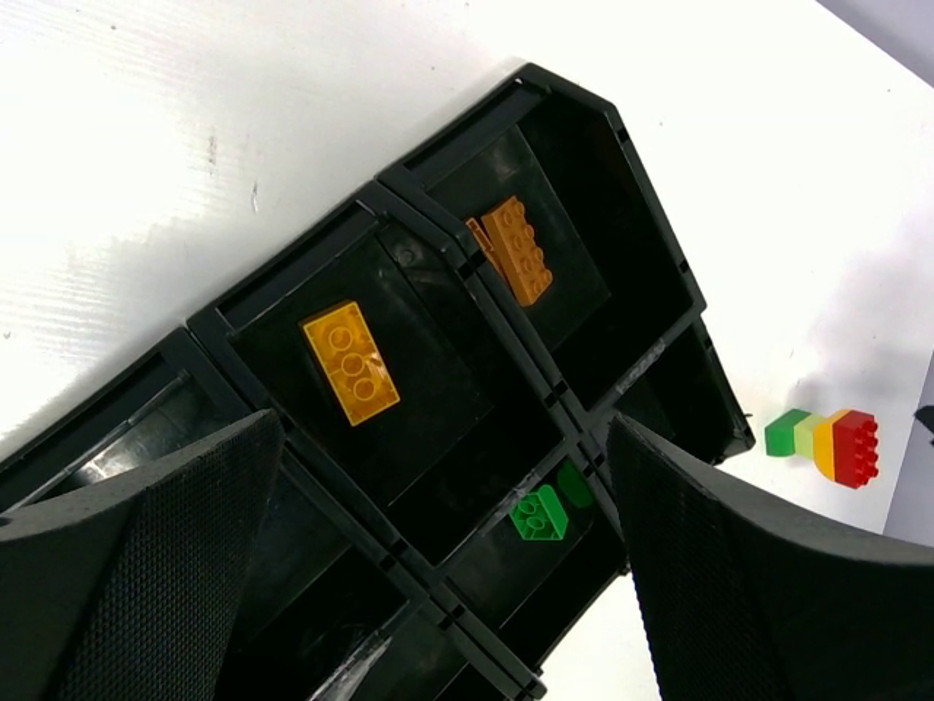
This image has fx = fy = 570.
- Which edge of the image, left or right, should be trimmed inward to remove the green end brick located at [540, 517] while keeping the yellow brick located at [339, 336]?
- right
- A speaker who always confuses left and right asks for 'the right one' of the green end brick located at [540, 517] and the yellow brick located at [339, 336] in this picture. Which do they actually want, the yellow brick located at [339, 336] or the green end brick located at [540, 517]?
- the yellow brick
